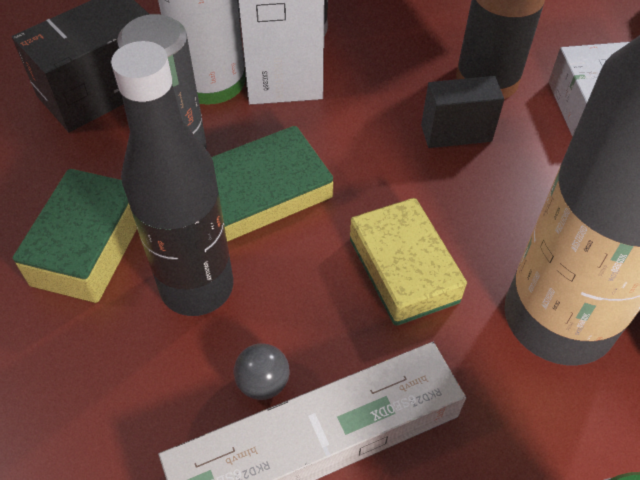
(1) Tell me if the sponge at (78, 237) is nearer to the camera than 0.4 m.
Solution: No
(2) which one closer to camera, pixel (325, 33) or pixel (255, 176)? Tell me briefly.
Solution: Of the two, pixel (325, 33) and pixel (255, 176), the one nearest the camera is pixel (255, 176).
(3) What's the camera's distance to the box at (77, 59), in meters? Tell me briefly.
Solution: The box at (77, 59) sits 0.629 m from the camera.
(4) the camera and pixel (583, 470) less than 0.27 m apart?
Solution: No
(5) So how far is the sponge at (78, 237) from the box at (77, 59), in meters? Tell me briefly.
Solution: The real-world distance between the sponge at (78, 237) and the box at (77, 59) is approximately 0.173 m.
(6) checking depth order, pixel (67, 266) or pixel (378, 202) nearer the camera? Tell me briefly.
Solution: Comparing how far pixel (67, 266) and pixel (378, 202) are from the camera, the nearer is pixel (67, 266).
